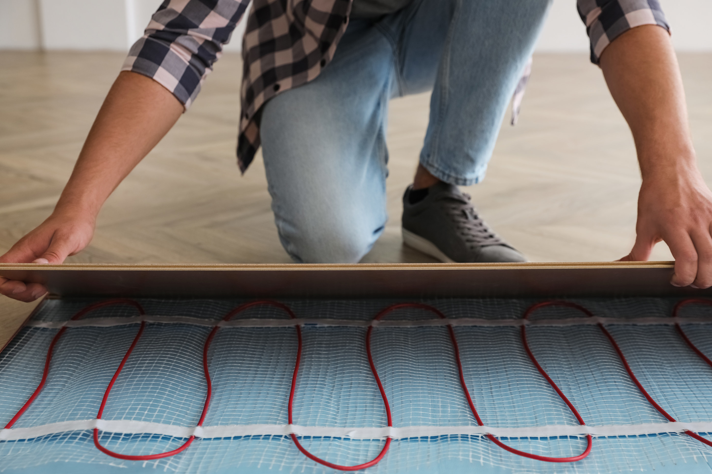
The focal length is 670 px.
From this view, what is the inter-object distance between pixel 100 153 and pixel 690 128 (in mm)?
1867

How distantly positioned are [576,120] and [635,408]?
1806 millimetres

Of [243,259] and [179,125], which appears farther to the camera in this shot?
[179,125]

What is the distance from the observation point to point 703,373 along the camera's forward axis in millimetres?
690

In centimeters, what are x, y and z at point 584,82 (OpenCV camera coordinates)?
(109, -74, 317)

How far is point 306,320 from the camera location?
2.59ft

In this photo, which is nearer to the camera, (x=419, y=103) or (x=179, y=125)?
(x=179, y=125)

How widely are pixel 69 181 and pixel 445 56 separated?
0.59 meters

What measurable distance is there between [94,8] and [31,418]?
433 centimetres

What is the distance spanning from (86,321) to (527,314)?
0.52 metres

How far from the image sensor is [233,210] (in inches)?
53.2

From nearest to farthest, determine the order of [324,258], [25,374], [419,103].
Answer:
[25,374]
[324,258]
[419,103]

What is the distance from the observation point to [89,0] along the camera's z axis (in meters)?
4.33

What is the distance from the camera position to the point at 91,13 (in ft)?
14.3

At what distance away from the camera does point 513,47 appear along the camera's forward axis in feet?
3.29

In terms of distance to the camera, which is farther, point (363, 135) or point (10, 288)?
point (363, 135)

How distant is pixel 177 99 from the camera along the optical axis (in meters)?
0.79

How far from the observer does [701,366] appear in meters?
0.70

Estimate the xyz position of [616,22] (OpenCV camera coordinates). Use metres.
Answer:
(0.29, -0.24, 0.74)

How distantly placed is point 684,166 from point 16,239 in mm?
1045

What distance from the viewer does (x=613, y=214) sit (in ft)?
4.33

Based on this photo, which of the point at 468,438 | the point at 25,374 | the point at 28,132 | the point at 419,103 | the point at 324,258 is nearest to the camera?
the point at 468,438

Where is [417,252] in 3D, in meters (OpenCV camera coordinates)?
(0.10, 0.03, 1.14)
